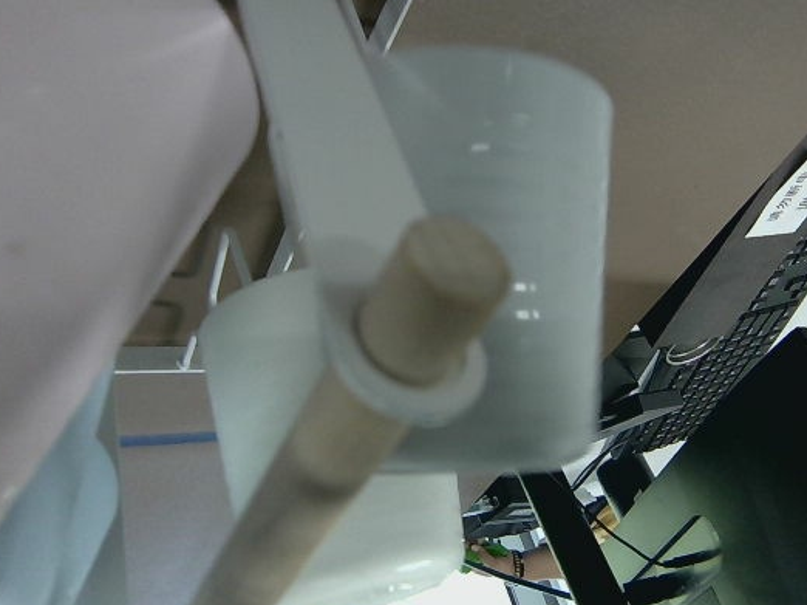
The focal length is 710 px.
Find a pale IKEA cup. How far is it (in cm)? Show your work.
Pixel: (500, 130)
Endpoints: (489, 49), (514, 467)
Span in the image = sqrt((514 - 489)**2 + (467 - 49)**2) = 419 px
True span ~ 8.3 cm
Depth = focal length * true span / span in the image = 710 * 8.3 / 419 = 14.1 cm
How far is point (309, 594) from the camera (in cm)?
16.9
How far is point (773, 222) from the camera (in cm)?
51.1
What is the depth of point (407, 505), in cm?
17.9
